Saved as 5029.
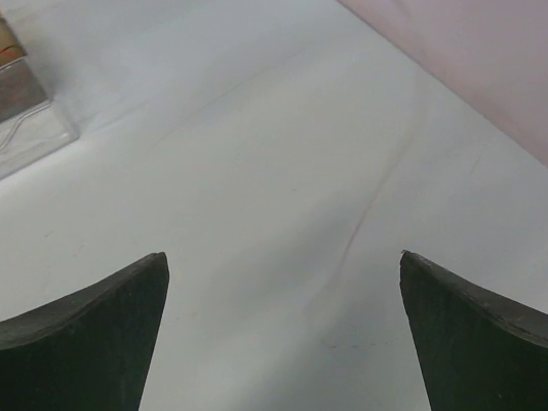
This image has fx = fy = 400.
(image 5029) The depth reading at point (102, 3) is 58.6 centimeters.
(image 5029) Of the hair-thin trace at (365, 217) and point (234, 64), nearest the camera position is the hair-thin trace at (365, 217).
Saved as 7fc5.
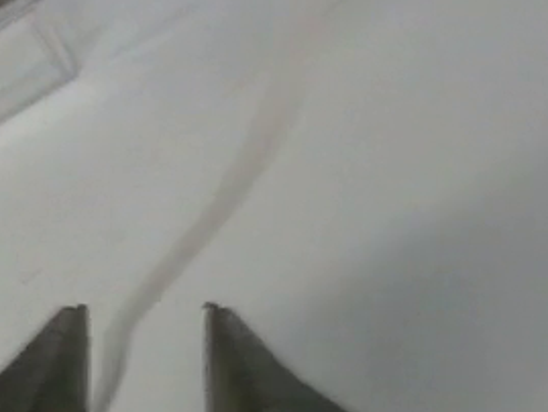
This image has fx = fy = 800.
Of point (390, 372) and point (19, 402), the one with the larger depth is point (390, 372).
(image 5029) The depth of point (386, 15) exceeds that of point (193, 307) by 14.1 centimeters.
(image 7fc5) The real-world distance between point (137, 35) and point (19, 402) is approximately 37.0 centimeters.
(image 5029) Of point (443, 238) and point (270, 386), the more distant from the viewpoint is point (443, 238).
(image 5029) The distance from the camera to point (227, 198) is 42.6 centimeters.
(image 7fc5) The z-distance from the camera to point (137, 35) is 44.0 centimeters.
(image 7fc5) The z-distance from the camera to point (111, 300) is 36.1 centimeters.
